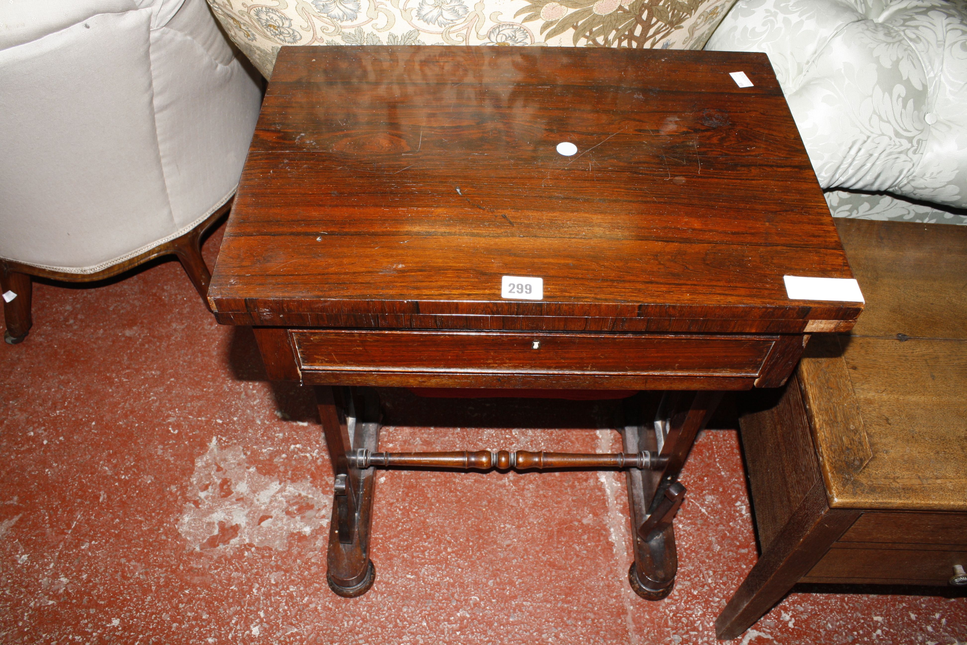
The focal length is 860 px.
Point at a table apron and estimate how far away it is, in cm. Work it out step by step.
Pixel: (542, 360)
Opposite edges: (263, 352), (793, 360)
Apparent size = sqrt((793 - 263)**2 + (360 - 352)**2) = 530 px
Actual size ~ 48.0 cm
Depth = focal length * actual size / apparent size = 860 * 48.0 / 530 = 77.9 cm
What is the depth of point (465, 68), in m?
0.92
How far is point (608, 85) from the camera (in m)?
0.91
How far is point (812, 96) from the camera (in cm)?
99.0
